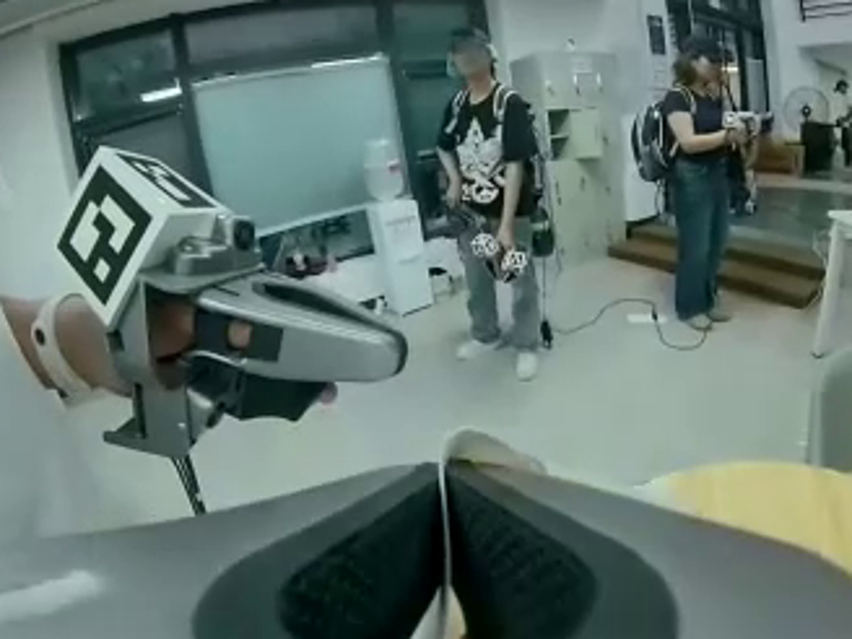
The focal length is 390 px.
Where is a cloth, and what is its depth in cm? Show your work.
Position in the image: (484, 141)
Endpoints: (479, 103), (500, 210)
Size in pixels = sqrt((500 - 479)**2 + (210 - 103)**2) = 109 px
Physical size ~ 51.4 cm
Distance from the camera = focal length * physical size / size in pixels = 390 * 51.4 / 109 = 183.9 cm
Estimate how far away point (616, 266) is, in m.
3.222
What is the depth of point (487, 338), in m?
2.331
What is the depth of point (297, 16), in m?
2.767
